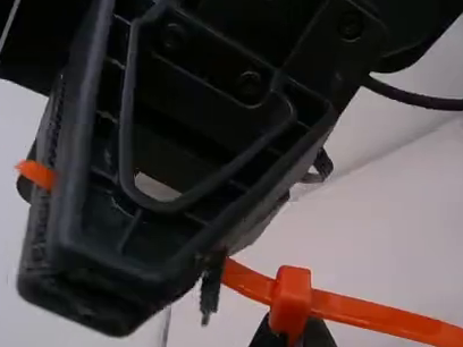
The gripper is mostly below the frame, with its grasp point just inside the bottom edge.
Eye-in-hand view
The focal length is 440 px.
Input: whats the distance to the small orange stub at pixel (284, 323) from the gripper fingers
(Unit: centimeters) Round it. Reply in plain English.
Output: Distance from the claw tips to the small orange stub at pixel (284, 323) is estimated at 2 cm.
